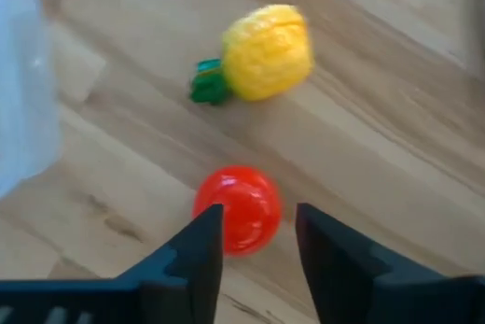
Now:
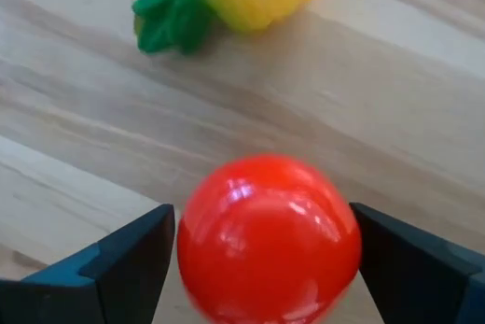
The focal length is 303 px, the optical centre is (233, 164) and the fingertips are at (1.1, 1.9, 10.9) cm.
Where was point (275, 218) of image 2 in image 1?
[244, 195]
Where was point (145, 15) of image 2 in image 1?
[197, 85]
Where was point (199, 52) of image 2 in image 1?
[220, 105]
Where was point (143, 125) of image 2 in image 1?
[182, 138]
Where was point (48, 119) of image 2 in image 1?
[128, 123]
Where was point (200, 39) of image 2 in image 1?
[223, 101]
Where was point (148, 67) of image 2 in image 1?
[191, 106]
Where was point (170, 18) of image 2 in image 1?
[210, 89]
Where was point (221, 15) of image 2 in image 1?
[235, 91]
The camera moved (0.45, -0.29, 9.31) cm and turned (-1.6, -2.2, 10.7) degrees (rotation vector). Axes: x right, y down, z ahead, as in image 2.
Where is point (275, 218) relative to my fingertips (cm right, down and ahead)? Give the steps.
Same point in image 1: (244, 195)
Lens distortion: small
With the camera's turn undone = (244, 195) rotated by (1.6, 2.2, -10.7) degrees = (260, 183)
Shift in y = 183 - 218 = -35 px
Pixels from centre = 183 - 164 = 19 px
Depth = (focal length × move down - pixels from centre × move ahead) / shift = (303 × (-0.29) - 19 × 9.31) / (-35) = (-87.87 - 176.89) / (-35) = -264.76 / (-35) = 7.6 cm
Right of the camera = (x - centre x) × depth / focal length = (275 - 233) × 7.6 / 303 = 1.1 cm
Down from the camera = (y - centre y) × depth / focal length = (218 - 164) × 7.6 / 303 = 1.4 cm
Offset = (right, down, depth) - fingertips = (1.1, 1.4, 7.6) - (1.1, 1.9, 10.9) = (0.0, -0.5, -3.3) cm
Would the fingertips close on that exact spot? maybe
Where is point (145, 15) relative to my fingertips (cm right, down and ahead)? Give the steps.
Same point in image 1: (197, 85)
Lens distortion: small
With the camera's turn undone = (197, 85) rotated by (1.6, 2.2, -10.7) degrees = (194, 83)
Shift in y = 83 - 15 = 68 px
Pixels from centre = 83 - 164 = -81 px
Depth = (focal length × move down - pixels from centre × move ahead) / shift = (303 × (-0.29) - (-81) × 9.31) / 68 = (-87.87 - (-754.11)) / 68 = 666.24 / 68 = 9.8 cm
Right of the camera = (x - centre x) × depth / focal length = (145 - 233) × 9.8 / 303 = -2.8 cm
Down from the camera = (y - centre y) × depth / focal length = (15 - 164) × 9.8 / 303 = -4.8 cm
Offset = (right, down, depth) - fingertips = (-2.8, -4.8, 9.8) - (1.1, 1.9, 10.9) = (-3.9, -6.7, -1.1) cm
Would the fingertips close on that exact spot? no
